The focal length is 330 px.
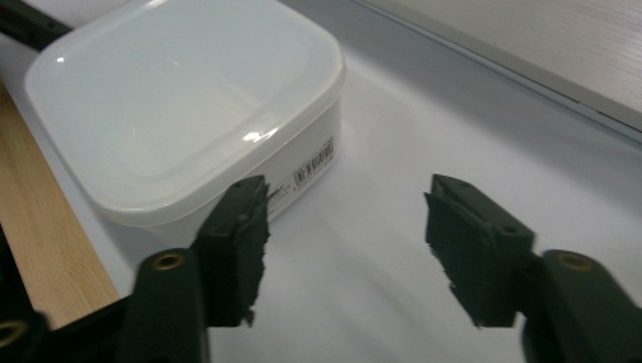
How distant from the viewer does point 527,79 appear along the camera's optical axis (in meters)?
0.193

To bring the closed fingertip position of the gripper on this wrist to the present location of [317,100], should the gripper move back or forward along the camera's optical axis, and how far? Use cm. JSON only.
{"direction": "forward", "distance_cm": 2.0}

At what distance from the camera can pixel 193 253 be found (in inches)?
2.78

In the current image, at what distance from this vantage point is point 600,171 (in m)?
0.166

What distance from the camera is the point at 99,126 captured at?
132 mm

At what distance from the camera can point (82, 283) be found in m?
0.165

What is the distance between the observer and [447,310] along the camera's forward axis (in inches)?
5.55

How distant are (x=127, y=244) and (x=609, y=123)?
0.263 metres

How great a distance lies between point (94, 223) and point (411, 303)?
17.0 centimetres

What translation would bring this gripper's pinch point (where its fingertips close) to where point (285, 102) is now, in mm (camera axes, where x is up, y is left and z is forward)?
(38, 23, 18)

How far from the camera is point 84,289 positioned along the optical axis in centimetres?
16.3

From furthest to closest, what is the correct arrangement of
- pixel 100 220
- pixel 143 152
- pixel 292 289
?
pixel 100 220, pixel 292 289, pixel 143 152

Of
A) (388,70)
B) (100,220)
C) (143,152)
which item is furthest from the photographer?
(388,70)

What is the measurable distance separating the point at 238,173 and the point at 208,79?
0.048 metres

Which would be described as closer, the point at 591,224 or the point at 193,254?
the point at 193,254

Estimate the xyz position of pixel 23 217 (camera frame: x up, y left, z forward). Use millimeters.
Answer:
(-21, 171, 188)

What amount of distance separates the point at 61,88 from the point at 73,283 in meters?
0.096

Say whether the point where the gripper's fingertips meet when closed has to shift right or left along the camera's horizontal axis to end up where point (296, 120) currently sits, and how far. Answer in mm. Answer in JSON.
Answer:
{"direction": "left", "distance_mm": 18}

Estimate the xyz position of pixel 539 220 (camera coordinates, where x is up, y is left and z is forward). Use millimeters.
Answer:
(-19, -105, 156)

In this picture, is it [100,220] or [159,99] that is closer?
[159,99]

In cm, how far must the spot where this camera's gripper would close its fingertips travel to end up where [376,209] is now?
5.9

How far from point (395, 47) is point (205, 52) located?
0.134 meters

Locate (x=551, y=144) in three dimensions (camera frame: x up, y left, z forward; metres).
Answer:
(0.020, -0.125, 0.176)

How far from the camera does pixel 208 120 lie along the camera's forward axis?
5.13 inches

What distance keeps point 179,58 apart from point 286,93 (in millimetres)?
56

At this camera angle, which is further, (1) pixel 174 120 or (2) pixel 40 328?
(1) pixel 174 120

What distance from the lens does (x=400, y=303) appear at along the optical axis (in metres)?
0.144
